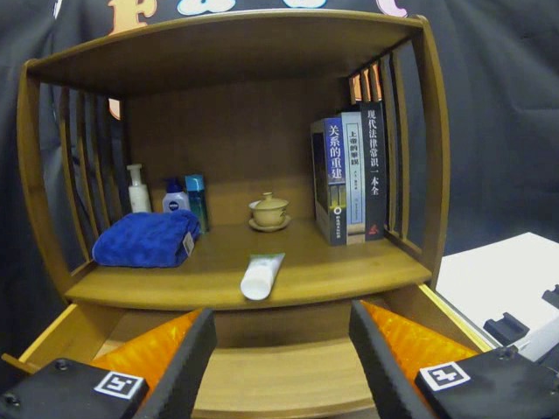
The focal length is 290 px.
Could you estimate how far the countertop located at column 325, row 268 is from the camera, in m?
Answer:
approx. 0.421 meters
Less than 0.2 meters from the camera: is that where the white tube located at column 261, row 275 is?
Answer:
no
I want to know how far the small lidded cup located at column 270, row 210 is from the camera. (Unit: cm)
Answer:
approx. 59.8 centimeters
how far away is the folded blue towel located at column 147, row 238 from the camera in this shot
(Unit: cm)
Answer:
approx. 46.3 centimeters
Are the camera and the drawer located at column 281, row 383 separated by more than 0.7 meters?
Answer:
no
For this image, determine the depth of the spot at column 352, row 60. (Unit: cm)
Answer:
approx. 45.9 centimeters
